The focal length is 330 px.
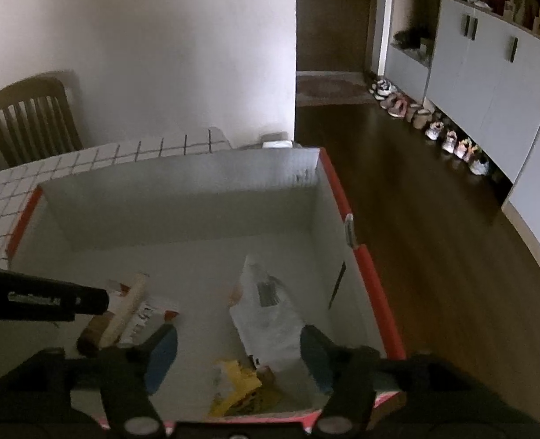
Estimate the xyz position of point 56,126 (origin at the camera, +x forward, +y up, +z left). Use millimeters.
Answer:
(946, 350, 736)

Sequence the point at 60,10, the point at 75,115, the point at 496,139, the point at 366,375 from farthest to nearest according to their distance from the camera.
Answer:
1. the point at 496,139
2. the point at 75,115
3. the point at 60,10
4. the point at 366,375

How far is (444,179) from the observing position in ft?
5.549

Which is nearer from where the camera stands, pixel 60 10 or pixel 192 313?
pixel 192 313

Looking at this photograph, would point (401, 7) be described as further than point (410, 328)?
Yes

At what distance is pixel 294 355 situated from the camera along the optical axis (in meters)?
0.210

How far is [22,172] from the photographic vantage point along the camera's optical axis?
46.4 centimetres

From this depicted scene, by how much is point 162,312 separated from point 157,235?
3.90 inches

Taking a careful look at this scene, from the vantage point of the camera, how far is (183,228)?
1.082ft

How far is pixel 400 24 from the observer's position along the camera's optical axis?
7.312ft

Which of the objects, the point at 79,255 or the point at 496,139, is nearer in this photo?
the point at 79,255

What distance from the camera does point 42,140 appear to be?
1003 millimetres

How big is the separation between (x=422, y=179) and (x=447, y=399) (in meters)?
1.837

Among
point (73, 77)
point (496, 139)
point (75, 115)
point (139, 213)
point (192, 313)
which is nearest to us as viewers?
point (192, 313)

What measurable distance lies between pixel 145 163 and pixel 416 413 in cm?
27.6

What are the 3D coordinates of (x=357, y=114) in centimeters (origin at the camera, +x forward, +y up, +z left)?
(218.9, 74.9, -62.8)

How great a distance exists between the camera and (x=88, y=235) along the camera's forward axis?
31.4 cm

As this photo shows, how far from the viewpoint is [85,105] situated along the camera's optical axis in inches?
39.98

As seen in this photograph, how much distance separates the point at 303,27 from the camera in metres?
2.350

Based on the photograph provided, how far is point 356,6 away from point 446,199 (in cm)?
182.5

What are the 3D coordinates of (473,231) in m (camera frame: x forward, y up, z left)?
(1.405, -0.029, -1.019)

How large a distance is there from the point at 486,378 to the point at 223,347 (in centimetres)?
114.0

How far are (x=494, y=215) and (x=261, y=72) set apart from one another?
4.596 feet
